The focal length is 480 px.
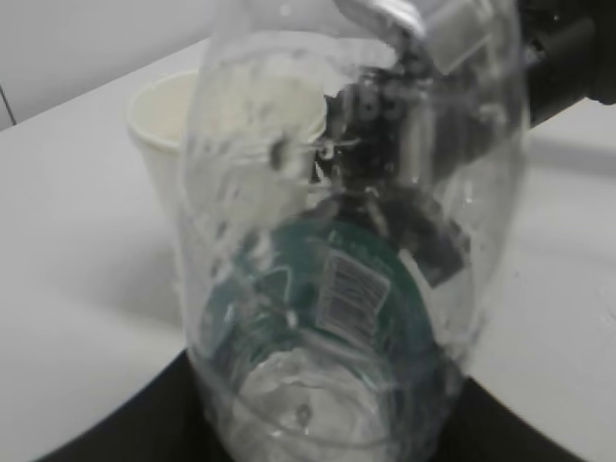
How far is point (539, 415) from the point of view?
192mm

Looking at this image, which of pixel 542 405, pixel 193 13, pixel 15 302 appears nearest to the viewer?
pixel 542 405

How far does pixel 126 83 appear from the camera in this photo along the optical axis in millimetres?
526

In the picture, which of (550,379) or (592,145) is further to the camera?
(592,145)

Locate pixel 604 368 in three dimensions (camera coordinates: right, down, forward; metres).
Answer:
(0.127, 0.059, 0.209)

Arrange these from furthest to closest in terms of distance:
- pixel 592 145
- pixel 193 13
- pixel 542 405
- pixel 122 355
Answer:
1. pixel 193 13
2. pixel 592 145
3. pixel 122 355
4. pixel 542 405

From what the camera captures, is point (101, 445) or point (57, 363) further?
point (57, 363)

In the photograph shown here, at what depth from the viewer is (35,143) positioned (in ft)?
1.338

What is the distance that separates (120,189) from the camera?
342 millimetres

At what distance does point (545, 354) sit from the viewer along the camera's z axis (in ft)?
0.710

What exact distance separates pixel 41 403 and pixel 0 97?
353mm

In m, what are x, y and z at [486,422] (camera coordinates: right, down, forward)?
(0.028, 0.030, 0.078)

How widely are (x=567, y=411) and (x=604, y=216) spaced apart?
156 mm

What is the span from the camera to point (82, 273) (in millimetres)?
270

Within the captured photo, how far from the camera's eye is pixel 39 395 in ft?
0.674

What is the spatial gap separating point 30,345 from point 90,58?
0.385 metres

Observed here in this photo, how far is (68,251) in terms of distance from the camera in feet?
0.937

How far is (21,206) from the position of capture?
12.88 inches

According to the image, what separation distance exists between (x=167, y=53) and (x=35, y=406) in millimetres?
502

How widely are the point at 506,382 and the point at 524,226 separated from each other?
0.398ft

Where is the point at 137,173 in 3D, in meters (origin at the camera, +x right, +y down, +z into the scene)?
(-0.128, -0.044, 0.362)

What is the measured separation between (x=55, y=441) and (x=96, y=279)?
95 mm

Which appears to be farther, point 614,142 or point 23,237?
point 614,142
